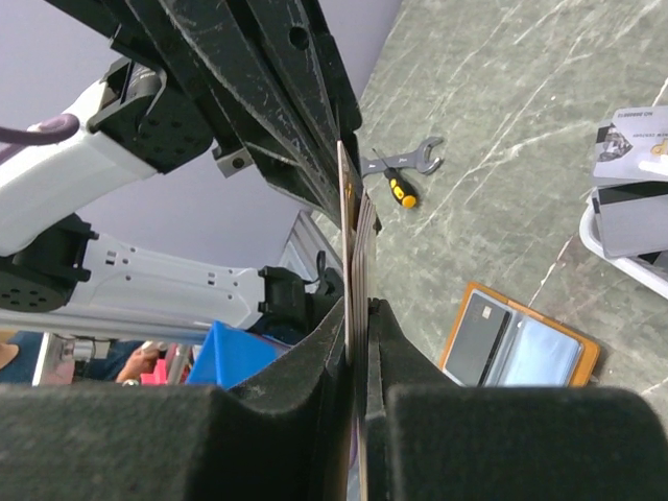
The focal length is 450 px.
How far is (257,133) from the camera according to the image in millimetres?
213

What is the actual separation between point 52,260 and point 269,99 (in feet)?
1.183

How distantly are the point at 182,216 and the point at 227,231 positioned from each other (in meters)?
0.083

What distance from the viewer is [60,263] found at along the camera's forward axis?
17.71 inches

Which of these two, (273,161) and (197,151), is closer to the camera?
(273,161)

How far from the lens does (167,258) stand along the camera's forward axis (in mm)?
523

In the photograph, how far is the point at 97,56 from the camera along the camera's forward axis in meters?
0.673

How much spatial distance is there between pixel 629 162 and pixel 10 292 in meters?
0.524

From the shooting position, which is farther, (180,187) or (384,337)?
(180,187)

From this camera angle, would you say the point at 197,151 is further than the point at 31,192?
No

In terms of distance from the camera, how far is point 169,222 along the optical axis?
2.717 feet

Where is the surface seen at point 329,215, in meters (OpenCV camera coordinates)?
(-0.001, -0.015, 0.196)

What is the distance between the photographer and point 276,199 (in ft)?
2.867

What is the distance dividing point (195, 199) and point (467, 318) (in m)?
0.554

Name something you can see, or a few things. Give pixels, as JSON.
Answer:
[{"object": "card", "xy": [351, 209]}]

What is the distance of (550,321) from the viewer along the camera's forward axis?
1.212 feet

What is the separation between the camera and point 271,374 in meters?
0.085

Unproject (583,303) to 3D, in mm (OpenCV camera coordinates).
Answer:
(205, 43, 351)
